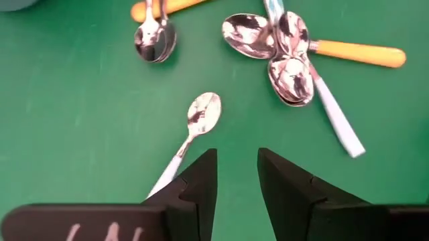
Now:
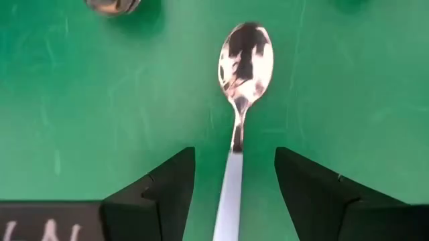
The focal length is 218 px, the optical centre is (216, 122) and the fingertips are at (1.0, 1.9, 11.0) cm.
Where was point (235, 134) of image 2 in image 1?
[184, 147]
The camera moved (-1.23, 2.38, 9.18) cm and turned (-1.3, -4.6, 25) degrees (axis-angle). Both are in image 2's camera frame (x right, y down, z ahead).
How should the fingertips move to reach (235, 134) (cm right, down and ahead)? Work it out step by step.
Same point in image 1: (184, 147)
Lens distortion: small
Without the rotation = (184, 147) rotated by (1.3, 4.6, -25) degrees = (214, 149)
Shift in x = 214 - 235 = -21 px
Pixels from centre = 214 - 216 = -2 px
Depth = (focal length · move right - pixels from centre · move ahead) / shift = (218 · (-1.23) - (-2) · 9.18) / (-21) = (-268.14 - (-18.36)) / (-21) = -249.78 / (-21) = 11.9 cm
Right of the camera = (x - centre x) · depth / focal length = (235 - 216) · 11.9 / 218 = 1.0 cm
Down from the camera = (y - centre y) · depth / focal length = (134 - 122) · 11.9 / 218 = 0.7 cm
From the fingertips = (right, down, depth) - fingertips = (1.0, 0.7, 11.9) - (1.0, 1.9, 11.0) = (0.0, -1.2, 0.9) cm
If I closed now, would that point be between the fingertips? maybe
